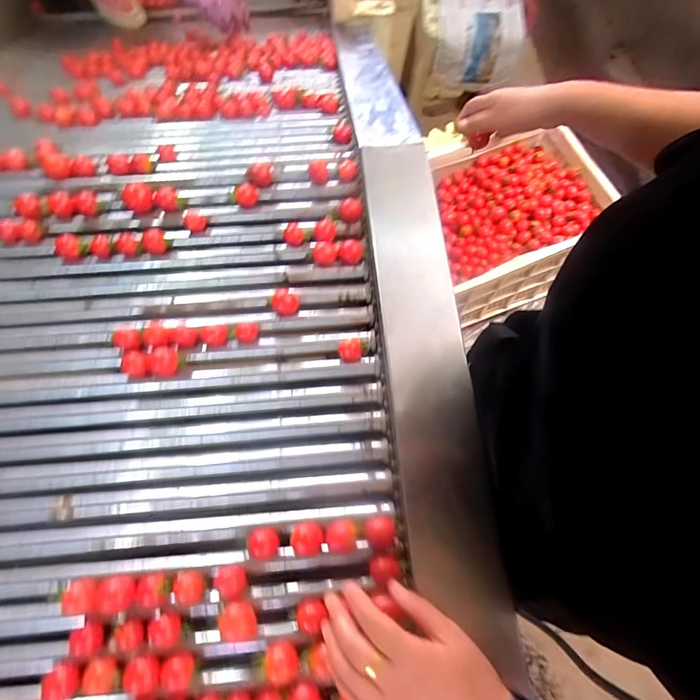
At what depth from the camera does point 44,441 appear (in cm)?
44.0

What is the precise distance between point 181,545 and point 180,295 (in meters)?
0.272

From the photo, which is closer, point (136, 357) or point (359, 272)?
point (136, 357)

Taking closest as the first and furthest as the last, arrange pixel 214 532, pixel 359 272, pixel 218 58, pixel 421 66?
1. pixel 214 532
2. pixel 359 272
3. pixel 218 58
4. pixel 421 66

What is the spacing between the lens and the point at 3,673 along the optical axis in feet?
1.213

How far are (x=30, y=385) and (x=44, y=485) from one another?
0.111 m

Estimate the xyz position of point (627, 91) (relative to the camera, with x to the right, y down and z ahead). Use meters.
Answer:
(0.273, -0.254, 0.412)

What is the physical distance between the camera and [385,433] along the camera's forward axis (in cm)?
44.9

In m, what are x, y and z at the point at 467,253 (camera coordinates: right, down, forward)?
(0.271, -0.222, 0.967)

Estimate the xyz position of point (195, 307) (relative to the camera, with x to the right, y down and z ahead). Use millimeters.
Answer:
(-183, -50, 495)

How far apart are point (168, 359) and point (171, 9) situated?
3.910ft

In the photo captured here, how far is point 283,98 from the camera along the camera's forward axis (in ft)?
2.274

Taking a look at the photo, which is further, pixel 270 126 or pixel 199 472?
pixel 270 126

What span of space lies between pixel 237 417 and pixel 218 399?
0.030 meters

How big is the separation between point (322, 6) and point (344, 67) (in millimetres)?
587

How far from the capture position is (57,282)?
505 millimetres

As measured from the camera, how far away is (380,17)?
36.36 inches

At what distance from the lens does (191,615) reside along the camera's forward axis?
385 mm

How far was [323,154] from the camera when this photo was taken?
586 millimetres

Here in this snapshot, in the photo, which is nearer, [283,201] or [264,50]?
[283,201]

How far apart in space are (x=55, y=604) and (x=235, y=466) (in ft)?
0.652

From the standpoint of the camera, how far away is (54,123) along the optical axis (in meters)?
0.674

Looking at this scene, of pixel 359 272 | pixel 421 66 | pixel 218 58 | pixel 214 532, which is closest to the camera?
pixel 214 532
